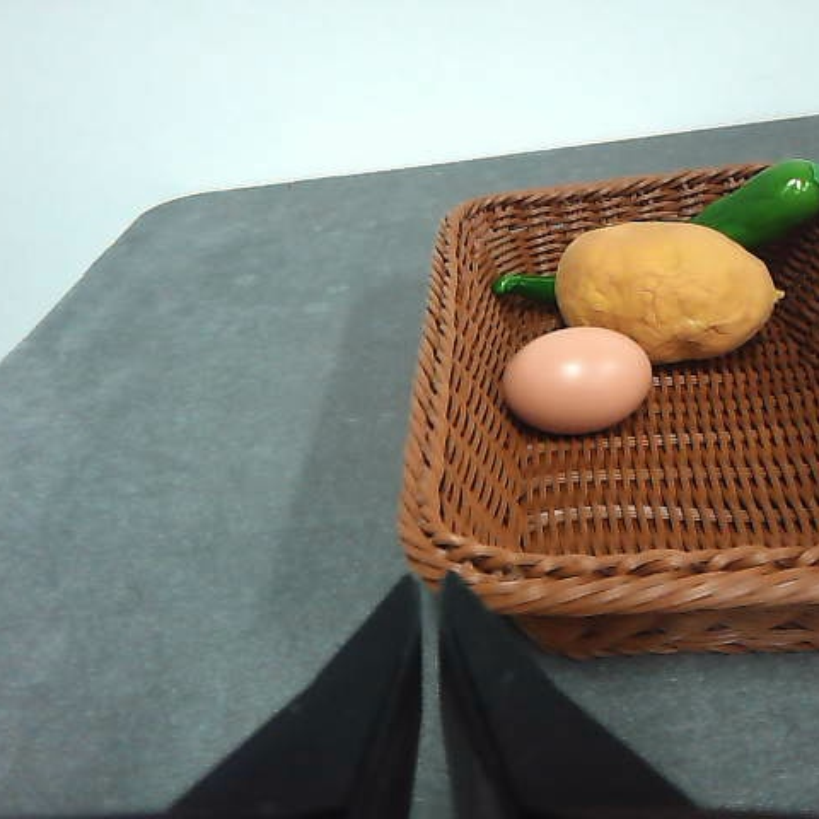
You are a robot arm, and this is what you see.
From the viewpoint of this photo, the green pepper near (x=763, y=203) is 0.36 metres away.
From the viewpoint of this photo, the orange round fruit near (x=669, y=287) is 0.32 metres away.
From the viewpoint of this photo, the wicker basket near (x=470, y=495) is 0.25 metres away.
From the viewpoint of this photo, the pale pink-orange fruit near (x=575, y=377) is 0.30 metres away.
